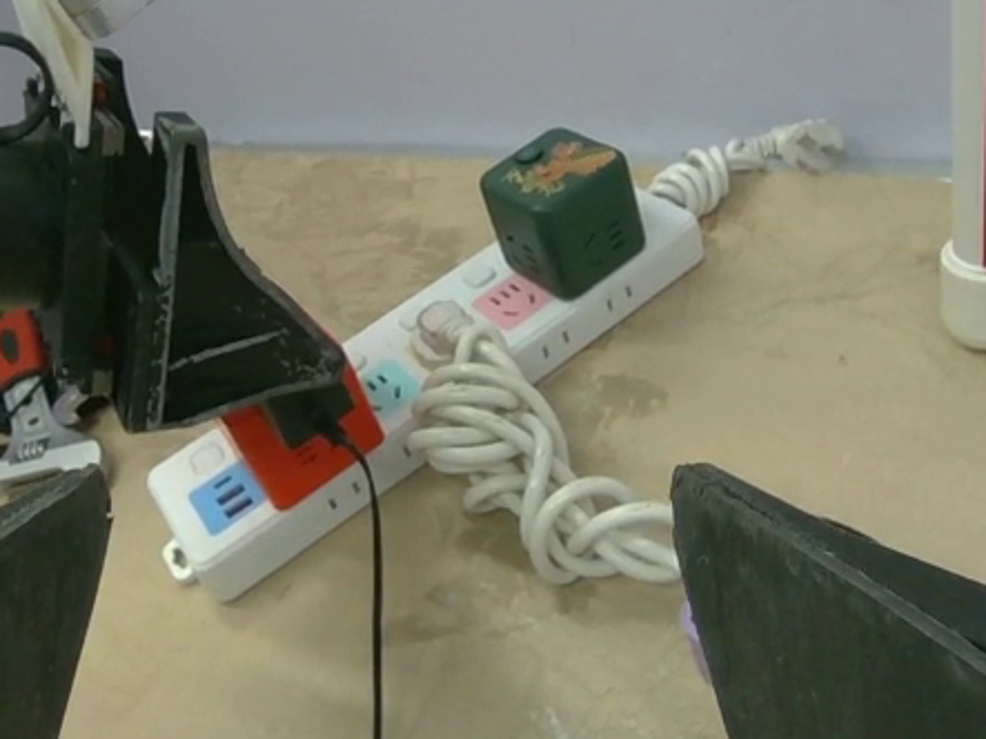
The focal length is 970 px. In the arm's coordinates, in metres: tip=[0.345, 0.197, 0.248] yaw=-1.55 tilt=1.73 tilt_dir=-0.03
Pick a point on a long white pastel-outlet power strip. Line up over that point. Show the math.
Long white pastel-outlet power strip: at (237, 539)
Going straight down, the gripper lands: below the picture
Gap right in the picture ≈ -0.146 m
Gap up in the picture ≈ 0.166 m
Picture right, in the arm's axes = (cos(yaw), sin(yaw)) = (cos(-1.55), sin(-1.55)) = (0.021, -1.000)
Picture up, in the arm's axes = (-sin(yaw), cos(yaw)) = (1.000, 0.021)
Move = gap right × picture right + gap up × picture up = -0.146 × (0.021, -1.000) + 0.166 × (1.000, 0.021) = (0.163, 0.149) m
Goal = tip + move = (0.345, 0.197) + (0.163, 0.149) = (0.508, 0.346) m
Length of the move = √(0.163² + 0.149²) = 0.221 m
Lined up already (within 0.02 m)? 0.221 ≥ 0.02, so no
